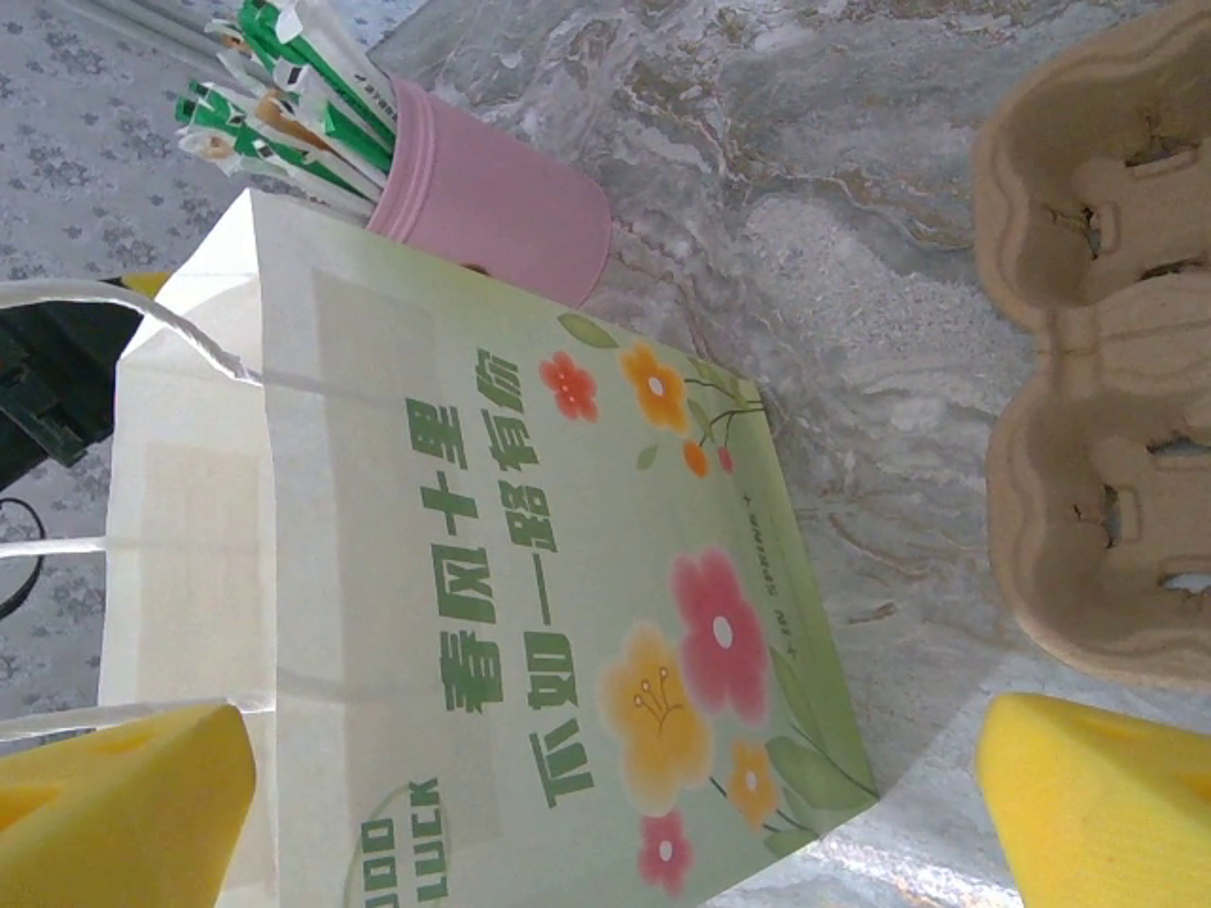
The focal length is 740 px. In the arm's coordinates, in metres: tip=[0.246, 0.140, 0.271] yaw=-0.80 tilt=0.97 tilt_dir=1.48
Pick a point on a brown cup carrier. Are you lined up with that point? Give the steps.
Brown cup carrier: pixel (1094, 156)
Where the gripper would land if it went straight down: (1053, 661)
Error right in the picture ≈ 0.033 m
Error up in the picture ≈ 0.183 m
Picture right, in the arm's axes = (cos(yaw), sin(yaw)) = (cos(-0.80), sin(-0.80)) = (0.697, -0.717)
Picture up, in the arm's axes = (-sin(yaw), cos(yaw)) = (0.717, 0.697)
Move = error right * picture right + error up * picture up = 0.033 * (0.697, -0.717) + 0.183 * (0.717, 0.697) = (0.154, 0.104) m
New position = tip + move = (0.246, 0.140) + (0.154, 0.104) = (0.400, 0.244) m
Distance to move = sqrt(0.154^2 + 0.104^2) = 0.186 m
Lined up (within 0.02 m)? 0.186 >= 0.02, so no
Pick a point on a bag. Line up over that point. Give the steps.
Bag: pixel (489, 540)
Where the gripper would land if it went straight down: (1053, 661)
Error right in the picture ≈ -0.100 m
Error up in the picture ≈ 0.038 m
Picture right, in the arm's axes = (cos(yaw), sin(yaw)) = (cos(-0.80), sin(-0.80)) = (0.697, -0.717)
Picture up, in the arm's axes = (-sin(yaw), cos(yaw)) = (0.717, 0.697)
Move = error right * picture right + error up * picture up = -0.100 * (0.697, -0.717) + 0.038 * (0.717, 0.697) = (-0.042, 0.098) m
New position = tip + move = (0.246, 0.140) + (-0.042, 0.098) = (0.204, 0.238) m
Distance to move = sqrt((-0.042)^2 + 0.098^2) = 0.107 m
Lined up before the move (within 0.02 m)? 0.107 >= 0.02, so no
